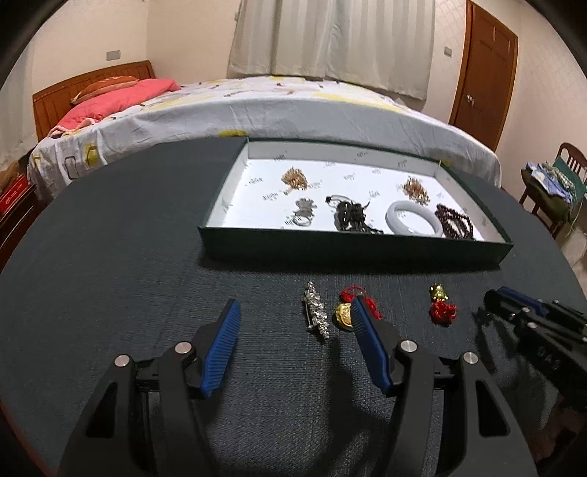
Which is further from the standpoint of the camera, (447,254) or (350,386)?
(447,254)

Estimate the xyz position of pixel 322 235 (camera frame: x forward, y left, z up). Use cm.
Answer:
(15.4, -1.8, 0.8)

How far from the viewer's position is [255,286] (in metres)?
0.16

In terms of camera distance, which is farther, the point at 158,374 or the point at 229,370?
the point at 229,370

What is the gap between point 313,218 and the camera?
21.8cm

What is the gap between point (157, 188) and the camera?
0.26 m

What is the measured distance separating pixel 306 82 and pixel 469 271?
62.69 inches

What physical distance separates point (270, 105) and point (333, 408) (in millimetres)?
563

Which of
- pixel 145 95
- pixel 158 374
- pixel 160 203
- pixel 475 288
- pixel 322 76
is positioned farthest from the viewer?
pixel 322 76

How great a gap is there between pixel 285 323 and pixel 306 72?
6.055 feet

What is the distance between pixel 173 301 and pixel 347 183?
0.24 m

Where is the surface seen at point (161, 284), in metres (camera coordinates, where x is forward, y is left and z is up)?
(0.154, 0.106, -0.030)

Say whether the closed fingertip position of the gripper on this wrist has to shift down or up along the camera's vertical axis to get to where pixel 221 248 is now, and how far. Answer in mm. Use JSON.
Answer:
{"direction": "up", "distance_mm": 34}

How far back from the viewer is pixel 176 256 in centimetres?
17.6

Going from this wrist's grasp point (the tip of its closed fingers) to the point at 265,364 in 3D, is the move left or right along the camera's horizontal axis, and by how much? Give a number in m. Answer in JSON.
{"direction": "left", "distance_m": 0.018}

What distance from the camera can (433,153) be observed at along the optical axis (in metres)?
0.48

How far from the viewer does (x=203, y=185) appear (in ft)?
0.88

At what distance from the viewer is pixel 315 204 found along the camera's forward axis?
23.6 cm

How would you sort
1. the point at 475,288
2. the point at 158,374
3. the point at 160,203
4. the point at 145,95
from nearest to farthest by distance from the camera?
the point at 158,374, the point at 475,288, the point at 160,203, the point at 145,95

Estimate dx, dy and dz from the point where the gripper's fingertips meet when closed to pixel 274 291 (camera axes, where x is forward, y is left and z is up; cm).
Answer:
(2.9, 1.5, 0.2)

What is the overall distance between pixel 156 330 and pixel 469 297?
0.26m

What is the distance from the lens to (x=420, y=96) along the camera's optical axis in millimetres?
1385

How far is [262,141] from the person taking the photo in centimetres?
30.1

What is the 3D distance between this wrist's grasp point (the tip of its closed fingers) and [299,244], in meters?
0.05

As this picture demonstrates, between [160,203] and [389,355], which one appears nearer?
[389,355]

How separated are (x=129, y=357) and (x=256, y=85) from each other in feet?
3.48

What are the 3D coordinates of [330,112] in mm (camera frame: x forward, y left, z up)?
(459, -80, 316)
